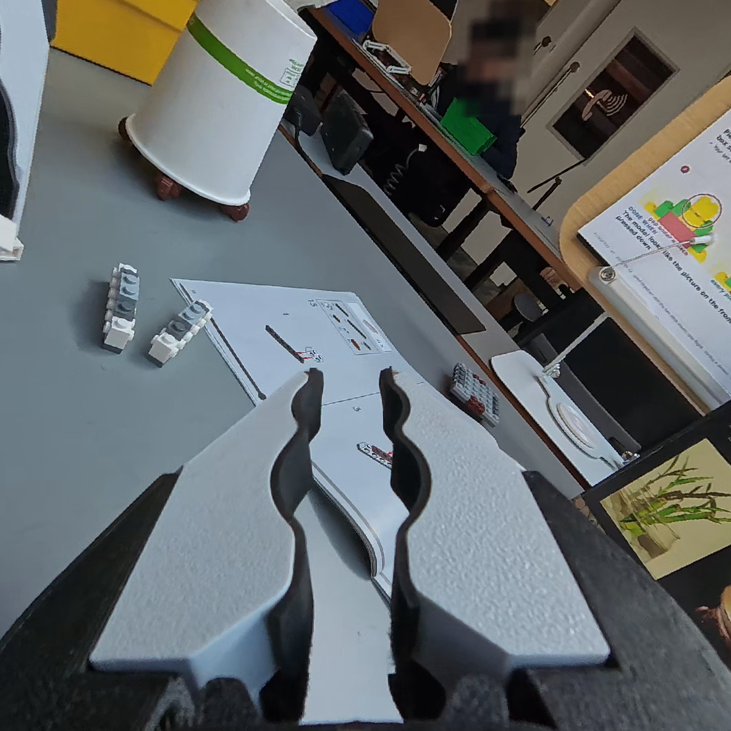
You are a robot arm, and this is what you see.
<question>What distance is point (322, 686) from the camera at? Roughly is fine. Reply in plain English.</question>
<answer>17cm from the camera.</answer>
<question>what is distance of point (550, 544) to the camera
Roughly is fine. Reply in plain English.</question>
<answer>It's roughly 8cm from the lens.</answer>
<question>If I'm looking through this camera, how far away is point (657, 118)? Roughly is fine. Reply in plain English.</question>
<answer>Roughly 410cm.</answer>
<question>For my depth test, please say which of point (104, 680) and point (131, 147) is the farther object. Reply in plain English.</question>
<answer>The more distant is point (131, 147).</answer>
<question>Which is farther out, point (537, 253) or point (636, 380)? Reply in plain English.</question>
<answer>Probably point (537, 253).</answer>
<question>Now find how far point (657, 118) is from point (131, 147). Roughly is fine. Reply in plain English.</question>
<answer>That's roughly 477cm.</answer>
